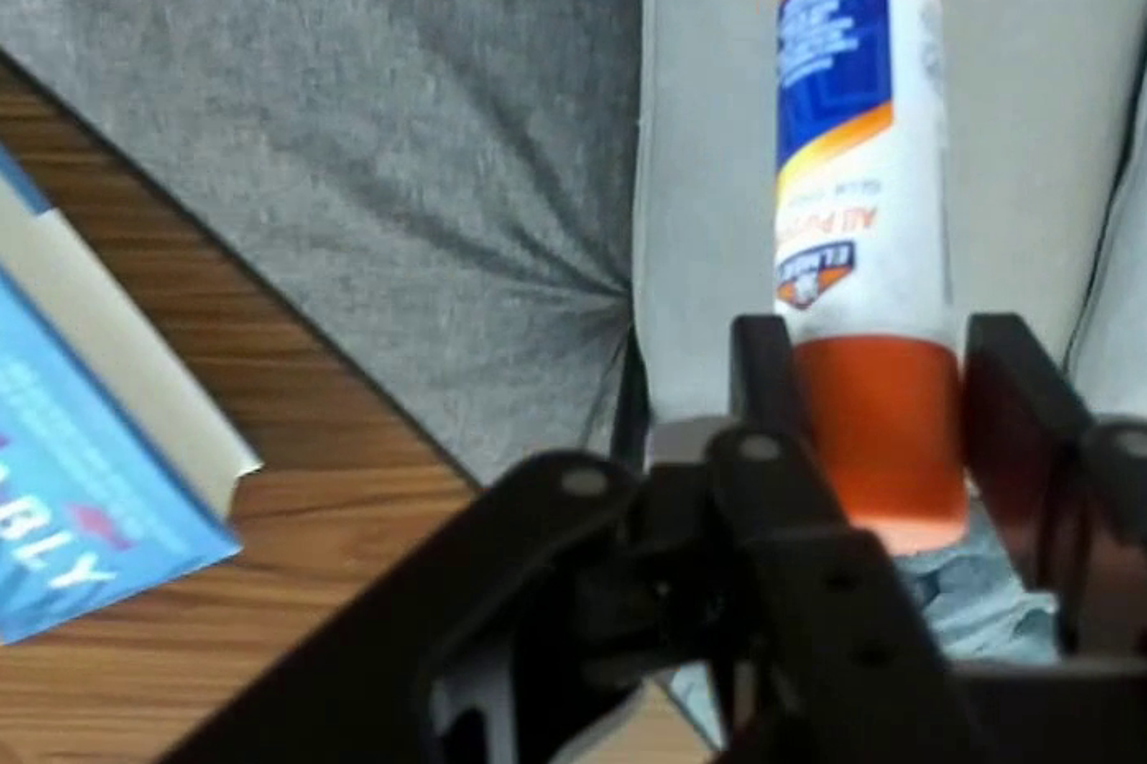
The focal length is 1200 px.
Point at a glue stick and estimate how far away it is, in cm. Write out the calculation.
Location: (861, 69)
Endpoints: (776, 223), (944, 214)
Size in pixels = sqrt((944 - 776)^2 + (223 - 214)^2) = 168 px
True size ≈ 2.4 cm
Depth = focal length * true size / size in pixels = 1200 * 2.4 / 168 = 17.1 cm
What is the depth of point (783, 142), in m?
0.187
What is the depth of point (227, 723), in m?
0.088
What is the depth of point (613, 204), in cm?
88.4
